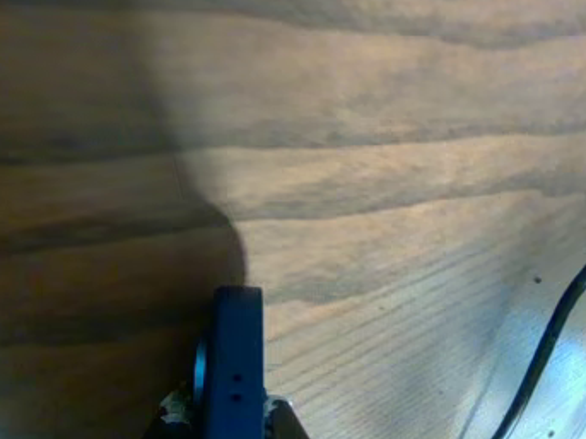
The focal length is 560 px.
| camera range to point (x=183, y=438) | 8 cm. |
| point (x=251, y=33) z-depth | 7 cm. |
| point (x=422, y=79) camera distance | 10 cm. |
| point-to-point distance point (x=156, y=190)–point (x=183, y=438) | 4 cm. |
